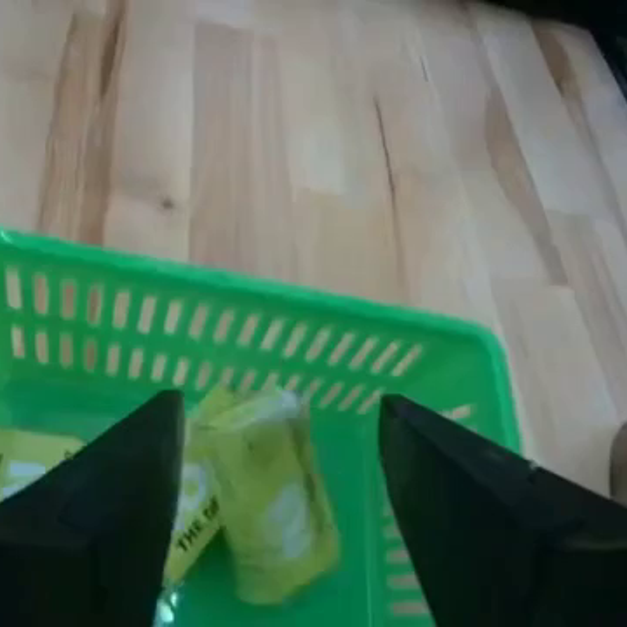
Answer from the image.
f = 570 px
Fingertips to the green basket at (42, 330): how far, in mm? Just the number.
102
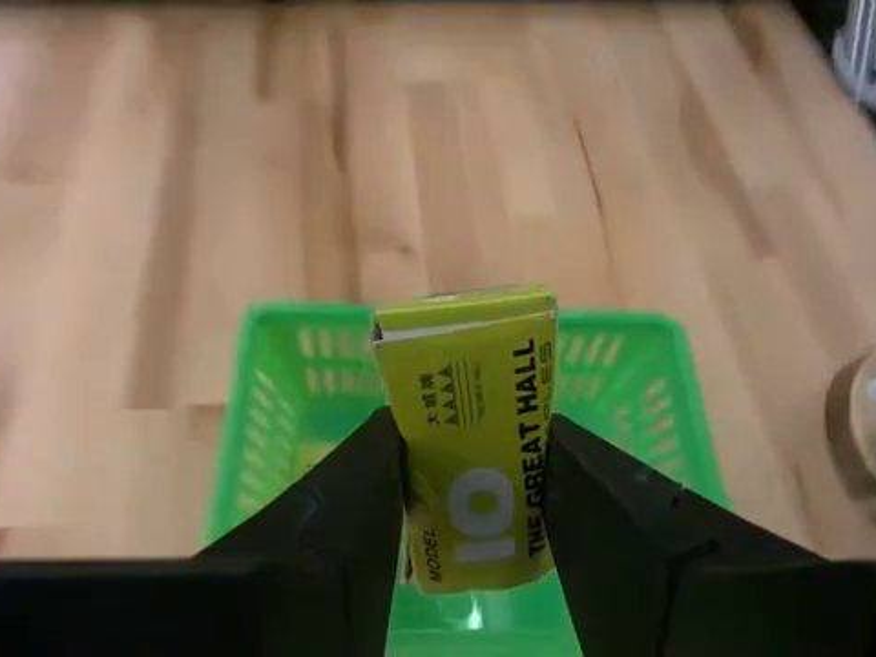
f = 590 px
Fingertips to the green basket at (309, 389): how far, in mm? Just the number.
157
